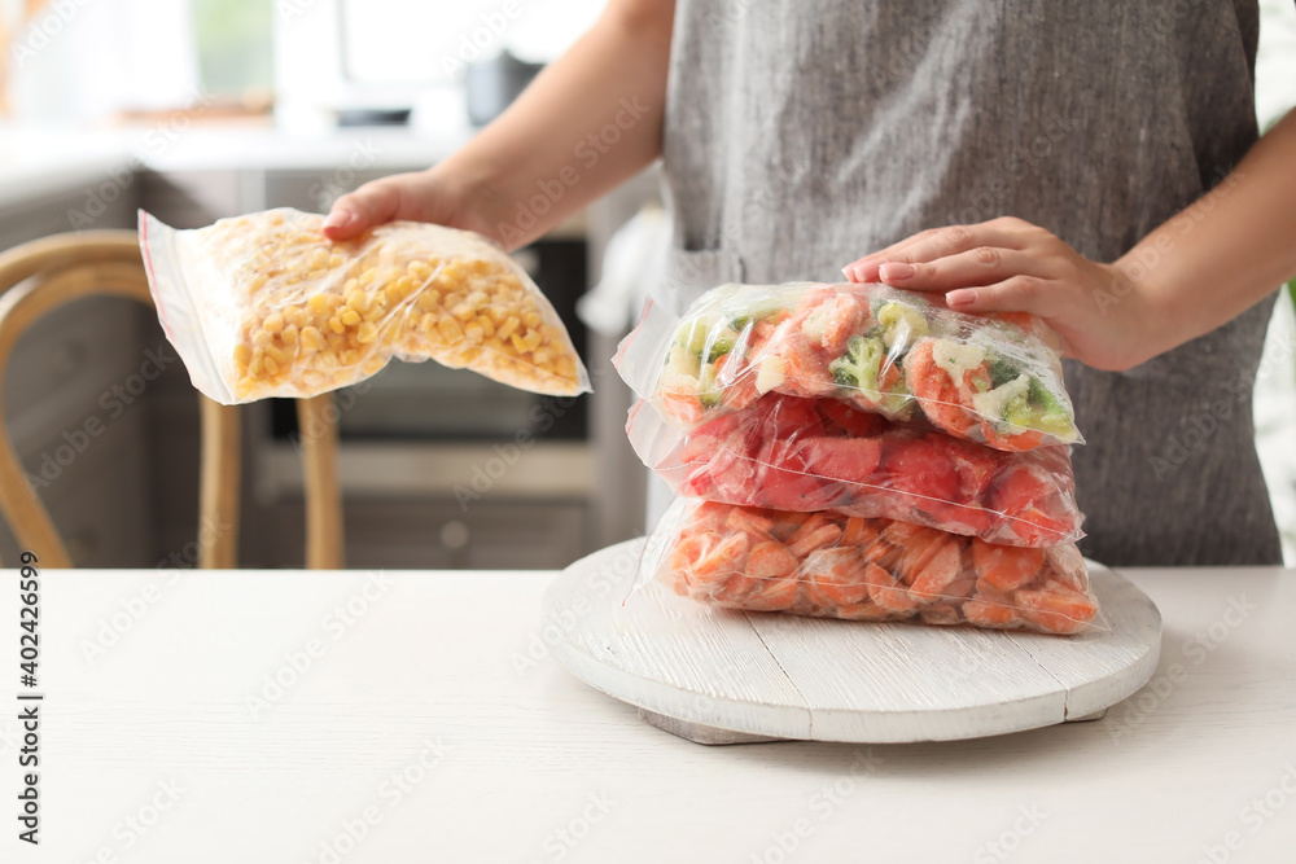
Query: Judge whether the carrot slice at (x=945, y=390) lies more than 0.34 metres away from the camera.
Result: Yep.
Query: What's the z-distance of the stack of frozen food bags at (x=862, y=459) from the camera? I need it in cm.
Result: That's 87.9 centimetres.
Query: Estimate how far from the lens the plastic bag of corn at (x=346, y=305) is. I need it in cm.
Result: Maybe 91.2 centimetres.
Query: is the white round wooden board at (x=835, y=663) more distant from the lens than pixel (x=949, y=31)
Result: Nope.
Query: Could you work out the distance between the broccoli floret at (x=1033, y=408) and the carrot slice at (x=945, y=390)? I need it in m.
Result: About 0.046 metres, straight-line.
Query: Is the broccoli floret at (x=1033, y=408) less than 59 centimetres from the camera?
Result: Nope.
